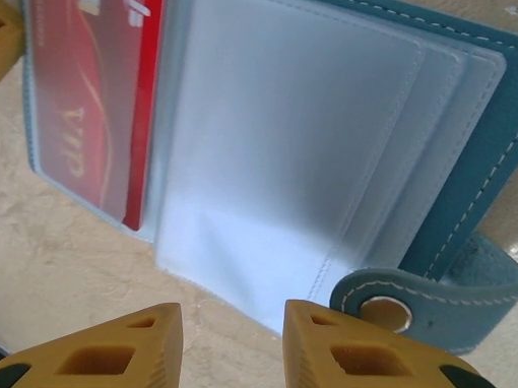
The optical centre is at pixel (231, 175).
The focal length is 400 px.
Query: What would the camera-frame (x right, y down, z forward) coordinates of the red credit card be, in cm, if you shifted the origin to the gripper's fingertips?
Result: [-4.0, -8.2, 2.1]
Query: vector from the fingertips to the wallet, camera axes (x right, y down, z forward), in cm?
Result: [1.9, -4.3, 0.6]
